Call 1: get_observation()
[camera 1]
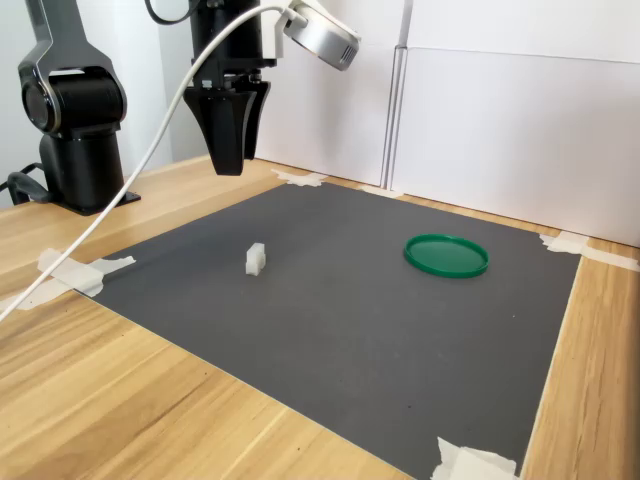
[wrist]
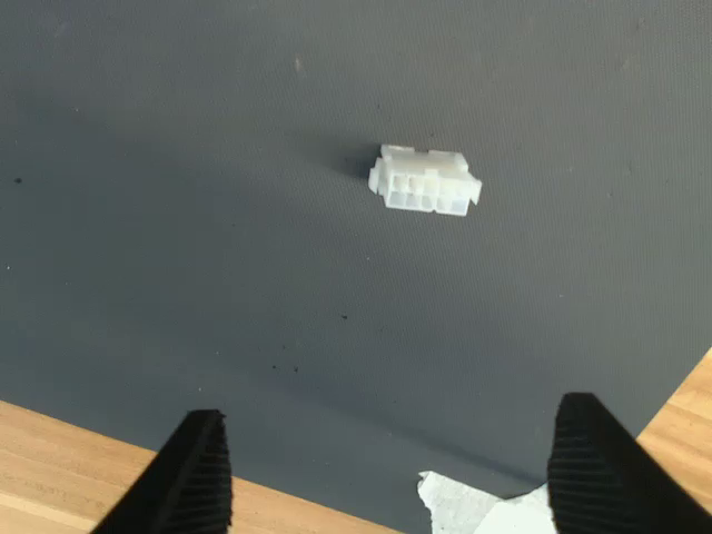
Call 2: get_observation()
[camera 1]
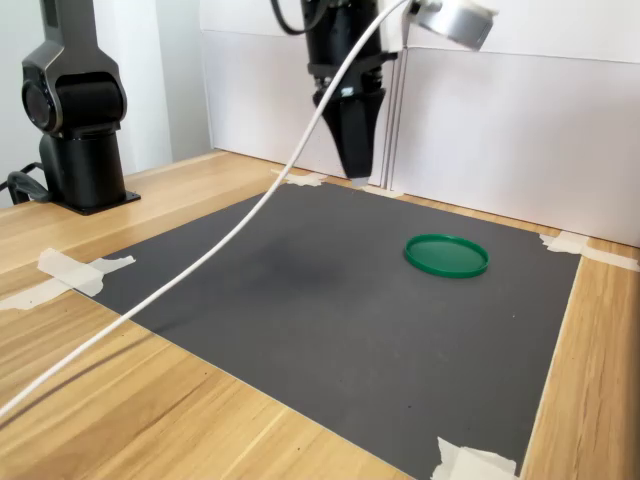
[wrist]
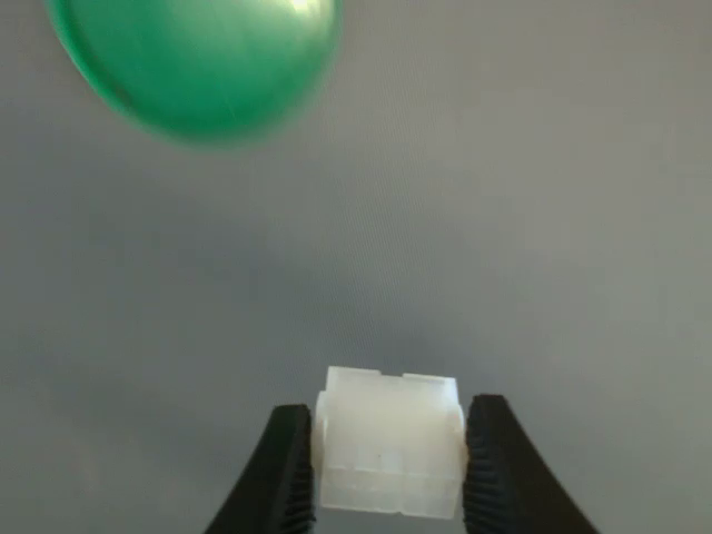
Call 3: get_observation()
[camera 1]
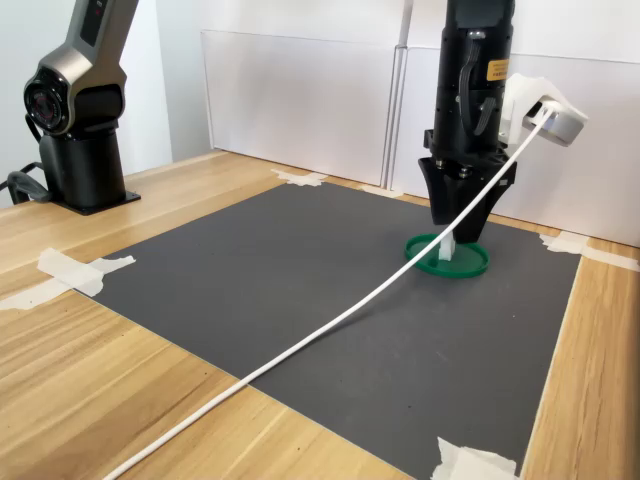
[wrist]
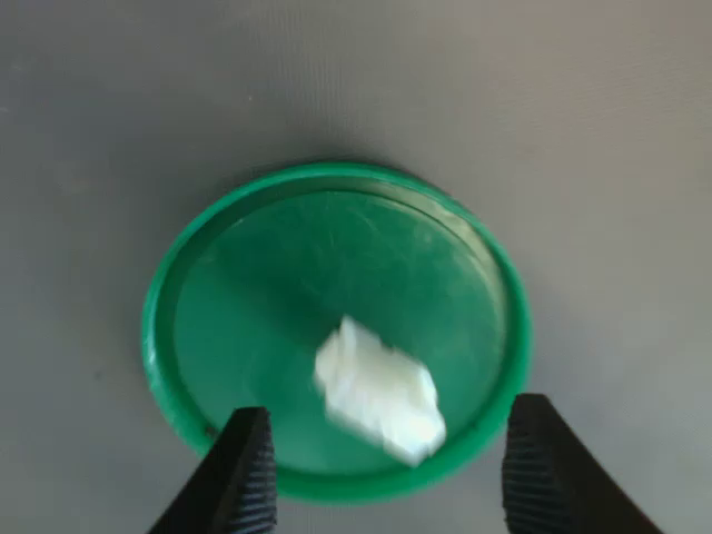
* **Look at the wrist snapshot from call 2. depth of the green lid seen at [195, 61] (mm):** 217
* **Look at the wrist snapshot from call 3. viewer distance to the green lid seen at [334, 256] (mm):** 148
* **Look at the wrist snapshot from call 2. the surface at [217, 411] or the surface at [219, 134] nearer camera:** surface at [219, 134]
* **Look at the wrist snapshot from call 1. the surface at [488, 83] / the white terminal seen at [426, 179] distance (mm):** 36
